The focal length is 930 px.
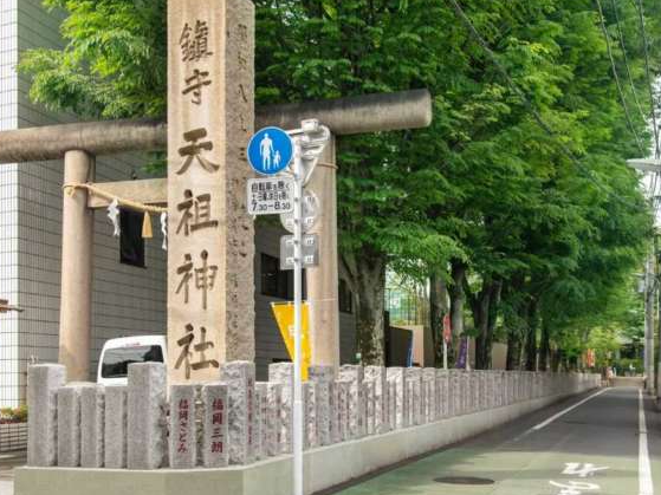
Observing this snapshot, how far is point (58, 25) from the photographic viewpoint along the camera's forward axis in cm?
2232

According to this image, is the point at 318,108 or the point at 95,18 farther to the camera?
the point at 95,18

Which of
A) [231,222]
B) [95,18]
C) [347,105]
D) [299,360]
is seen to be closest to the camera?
[299,360]

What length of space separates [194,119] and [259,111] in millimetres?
2923

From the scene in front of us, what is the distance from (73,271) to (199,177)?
422 cm

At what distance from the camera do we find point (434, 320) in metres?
27.8

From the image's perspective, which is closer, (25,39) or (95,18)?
(95,18)

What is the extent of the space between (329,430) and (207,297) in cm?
321

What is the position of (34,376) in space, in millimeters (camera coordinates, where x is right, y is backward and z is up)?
(-3432, -10702, -1496)

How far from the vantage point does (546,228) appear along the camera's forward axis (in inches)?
1119

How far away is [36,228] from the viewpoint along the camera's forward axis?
68.5 ft

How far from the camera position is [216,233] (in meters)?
11.8

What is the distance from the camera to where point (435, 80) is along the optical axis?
18.7 metres

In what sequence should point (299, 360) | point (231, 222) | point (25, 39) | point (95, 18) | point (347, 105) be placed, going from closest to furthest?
point (299, 360), point (231, 222), point (347, 105), point (95, 18), point (25, 39)

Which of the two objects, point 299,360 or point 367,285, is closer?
point 299,360

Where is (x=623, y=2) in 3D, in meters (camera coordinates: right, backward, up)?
(8.64, -27.39, 7.21)

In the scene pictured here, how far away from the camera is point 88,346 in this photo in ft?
50.0

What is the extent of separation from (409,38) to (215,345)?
795cm

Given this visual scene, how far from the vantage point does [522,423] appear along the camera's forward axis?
29128 millimetres

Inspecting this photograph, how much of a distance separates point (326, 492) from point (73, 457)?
3861 millimetres

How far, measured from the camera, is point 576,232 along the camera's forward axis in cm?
2862

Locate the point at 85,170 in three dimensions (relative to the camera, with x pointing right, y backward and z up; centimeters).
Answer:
(-410, -1543, 129)

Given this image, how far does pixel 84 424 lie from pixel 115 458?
574 mm
